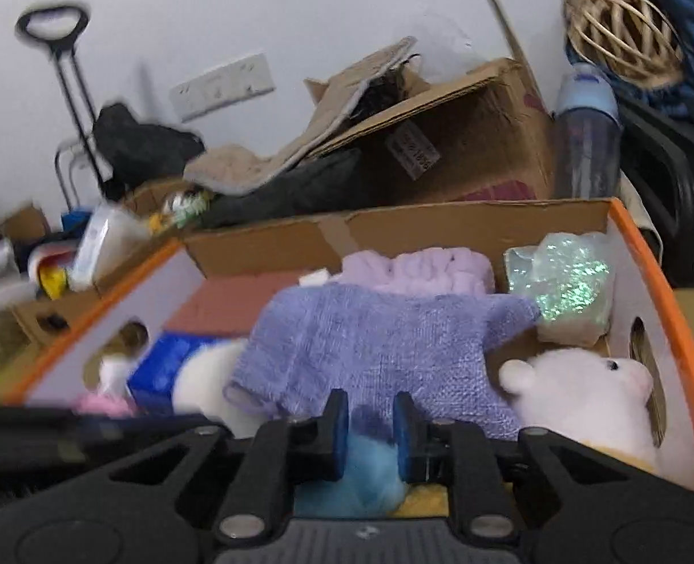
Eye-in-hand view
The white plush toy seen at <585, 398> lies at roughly 13 cm from the camera.
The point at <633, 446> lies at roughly 10 cm from the camera.
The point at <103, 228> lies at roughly 34 cm from the camera.
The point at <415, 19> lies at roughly 66 cm from the camera.
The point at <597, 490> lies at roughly 6 cm from the camera.
